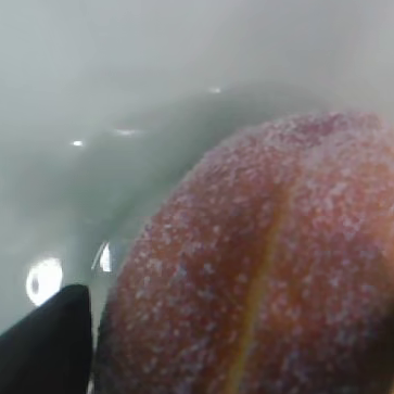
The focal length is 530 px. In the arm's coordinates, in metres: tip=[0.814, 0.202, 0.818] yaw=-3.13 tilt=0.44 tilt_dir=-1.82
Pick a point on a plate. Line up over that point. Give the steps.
Plate: at (218, 26)
Spot straight below the gripper: (249, 321)
Gap right in the picture ≈ -0.007 m
Gap up in the picture ≈ 0.071 m
Picture right, in the arm's axes = (cos(yaw), sin(yaw)) = (cos(-3.13), sin(-3.13)) = (-1.000, -0.012)
Picture up, in the arm's axes = (-sin(yaw), cos(yaw)) = (0.012, -1.000)
Move = gap right × picture right + gap up × picture up = -0.007 × (-1.000, -0.012) + 0.071 × (0.012, -1.000) = (0.008, -0.071) m
Goal = tip + move = (0.814, 0.202) + (0.008, -0.071) = (0.822, 0.131) m
Distance to move = √(0.008² + (-0.071)²) = 0.071 m
Already lined up (within 0.02 m)? 0.071 ≥ 0.02, so no
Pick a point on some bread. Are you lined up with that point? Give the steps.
Bread: at (271, 265)
Spot straight below the gripper: (249, 321)
Gap right in the picture ≈ 0.000 m
Gap up in the picture ≈ 0.016 m
Picture right, in the arm's axes = (cos(yaw), sin(yaw)) = (cos(-3.13), sin(-3.13)) = (-1.000, -0.012)
Picture up, in the arm's axes = (-sin(yaw), cos(yaw)) = (0.012, -1.000)
Move = gap right × picture right + gap up × picture up = 0.000 × (-1.000, -0.012) + 0.016 × (0.012, -1.000) = (0.000, -0.016) m
Goal = tip + move = (0.814, 0.202) + (0.000, -0.016) = (0.814, 0.186) m
Distance to move = √(0.000² + (-0.016)²) = 0.016 m
Lined up (within 0.02 m)? 0.016 < 0.02, so yes
